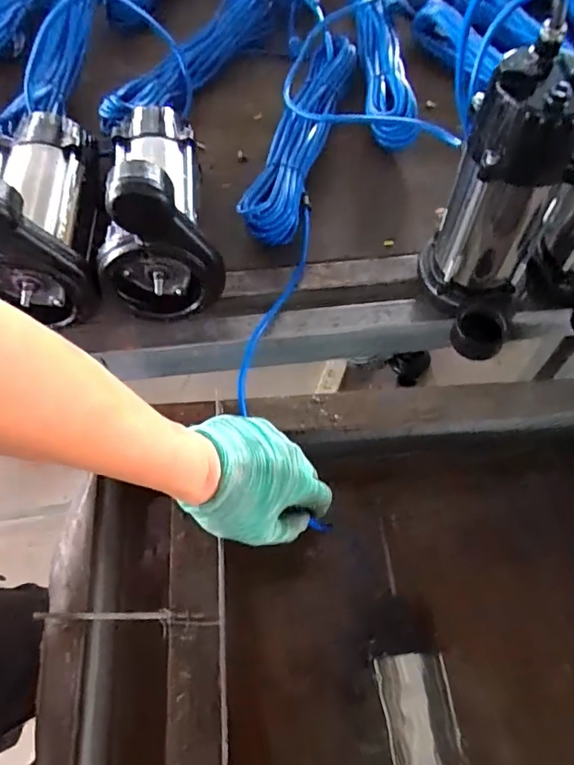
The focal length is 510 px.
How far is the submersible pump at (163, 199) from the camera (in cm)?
53.4
